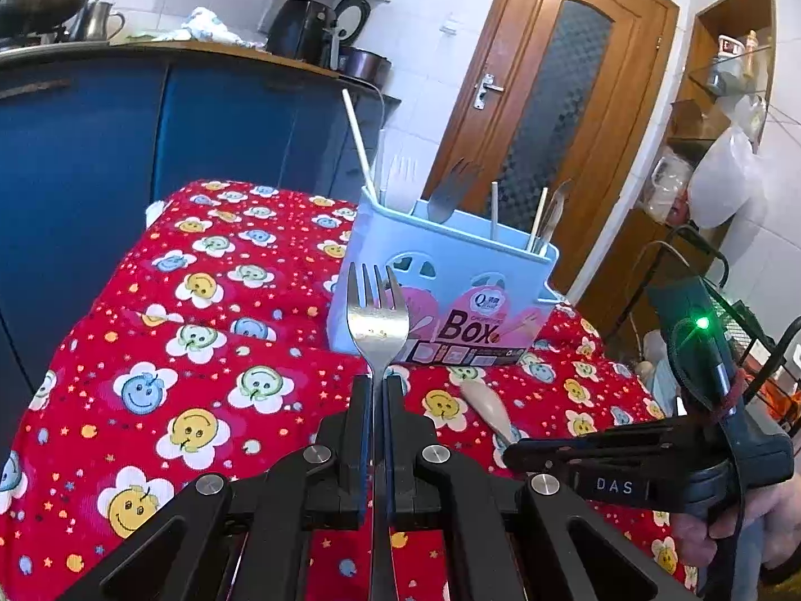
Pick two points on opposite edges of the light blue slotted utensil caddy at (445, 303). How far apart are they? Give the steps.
Physical size ≈ 12.8 cm
Endpoints: (431, 363), (468, 213)
Apparent size = √((468 − 431)² + (363 − 213)²) = 154 px
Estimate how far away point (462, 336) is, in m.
0.26
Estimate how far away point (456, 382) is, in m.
0.26
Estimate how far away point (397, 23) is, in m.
1.30
